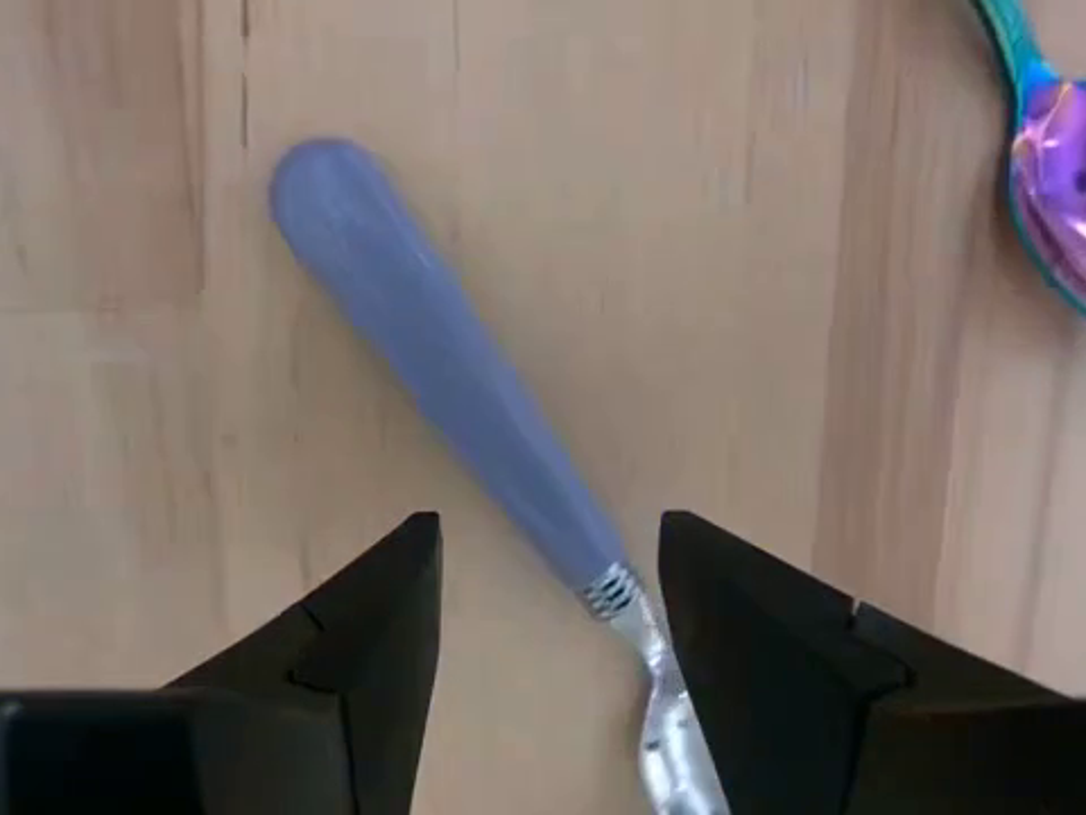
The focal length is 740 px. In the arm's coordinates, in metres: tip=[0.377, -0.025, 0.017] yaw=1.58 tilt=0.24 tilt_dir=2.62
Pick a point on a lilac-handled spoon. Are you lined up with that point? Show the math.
Lilac-handled spoon: pixel (451, 408)
Going straight down, the gripper lands at: (541, 500)
Offset right in the image ≈ -0.016 m
Offset up in the image ≈ 0.016 m
Image right, in the arm's axes = (cos(yaw), sin(yaw)) = (cos(1.58), sin(1.58)) = (-0.009, 1.000)
Image up, in the arm's axes = (-sin(yaw), cos(yaw)) = (-1.000, -0.009)
Move = offset right × image right + offset up × image up = -0.016 × (-0.009, 1.000) + 0.016 × (-1.000, -0.009) = (-0.016, -0.016) m
Target = tip + move = (0.377, -0.025) + (-0.016, -0.016) = (0.361, -0.041) m
Distance to move = √((-0.016)² + (-0.016)²) = 0.023 m
Lined up (within 0.02 m)? 0.023 ≥ 0.02, so no
